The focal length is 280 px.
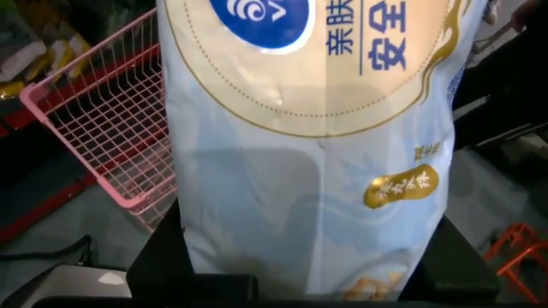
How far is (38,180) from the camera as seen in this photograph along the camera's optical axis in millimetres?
1036

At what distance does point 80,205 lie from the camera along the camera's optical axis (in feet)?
3.520

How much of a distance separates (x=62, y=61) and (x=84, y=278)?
61.1 centimetres

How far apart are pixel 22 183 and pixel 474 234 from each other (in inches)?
77.86

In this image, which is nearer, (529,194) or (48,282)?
(48,282)

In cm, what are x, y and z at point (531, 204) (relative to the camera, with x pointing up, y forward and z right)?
(-25.9, 150.0, 135.3)

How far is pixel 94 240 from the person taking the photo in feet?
3.464

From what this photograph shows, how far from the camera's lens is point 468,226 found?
142.5 centimetres

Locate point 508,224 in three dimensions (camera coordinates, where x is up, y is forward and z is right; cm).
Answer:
(-36.0, 146.7, 120.6)

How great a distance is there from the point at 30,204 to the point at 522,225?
7.130 feet

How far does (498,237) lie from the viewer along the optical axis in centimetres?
144.1

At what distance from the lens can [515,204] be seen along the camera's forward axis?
59.21 inches

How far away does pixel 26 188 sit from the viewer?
102.4 cm

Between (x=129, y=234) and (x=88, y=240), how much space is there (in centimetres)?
13.6

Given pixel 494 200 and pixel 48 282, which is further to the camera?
pixel 494 200

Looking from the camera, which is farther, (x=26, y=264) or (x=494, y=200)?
(x=494, y=200)

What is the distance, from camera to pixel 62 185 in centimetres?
105.1

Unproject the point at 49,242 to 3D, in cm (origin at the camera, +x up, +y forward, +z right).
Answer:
(-31.9, 102.5, -82.1)

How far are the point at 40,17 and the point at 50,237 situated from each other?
749 millimetres

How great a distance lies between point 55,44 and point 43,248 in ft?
2.411

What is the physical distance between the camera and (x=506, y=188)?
4.982 ft
